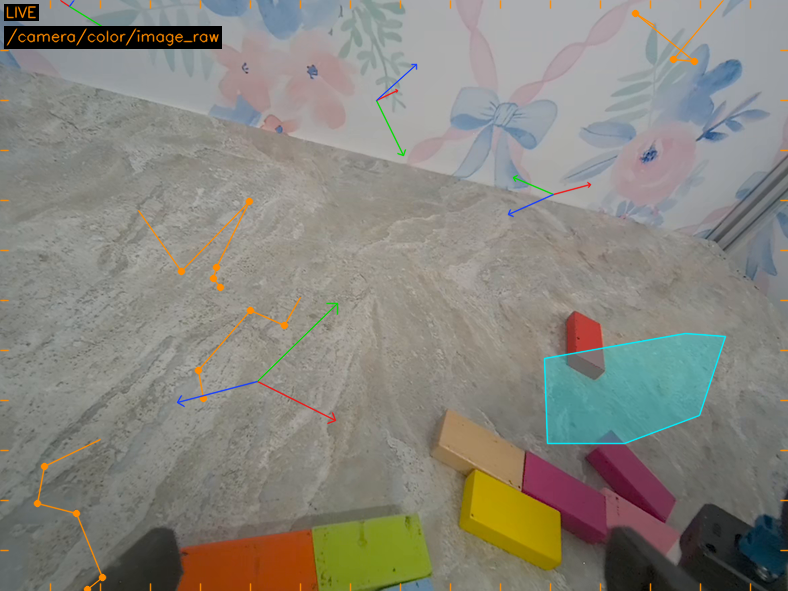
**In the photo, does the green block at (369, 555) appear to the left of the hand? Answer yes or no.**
Yes

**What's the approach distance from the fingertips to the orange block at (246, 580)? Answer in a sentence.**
To be level with the orange block at (246, 580), the gripper must still advance 6.0 centimetres.

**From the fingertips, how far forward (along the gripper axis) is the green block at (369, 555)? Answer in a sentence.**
Along the gripper's pointing direction, the green block at (369, 555) lies ahead of the fingertips by 8.0 centimetres.

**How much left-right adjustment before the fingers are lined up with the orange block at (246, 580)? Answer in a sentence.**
The sideways correction needed to align the end effector with the orange block at (246, 580) is 6.4 centimetres to the left.

